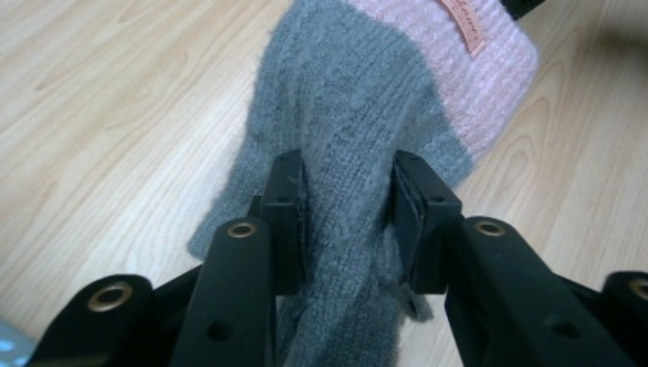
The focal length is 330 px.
How far is point (x=462, y=245) away from point (x=92, y=272) (inches)? Reply in plain English. -> ~7.8 inches
Is the camera more than 20 inches away from point (x=92, y=272)? Reply YES or NO. -> NO.
What's the camera's distance to point (x=179, y=90) (inches)? Reply in plain English. -> 9.0 inches, roughly.
How far back from the lens is point (x=355, y=263) (inches)? Reply in plain English. -> Point (x=355, y=263) sits about 3.7 inches away.
Distance of point (x=393, y=58) from the lens (inches)? Reply in plain English. -> It's about 4.2 inches away.
Which of point (x=356, y=167) or point (x=462, y=245) is the shorter distance from the camera? Reply in plain English. -> Point (x=462, y=245), by the look of it.
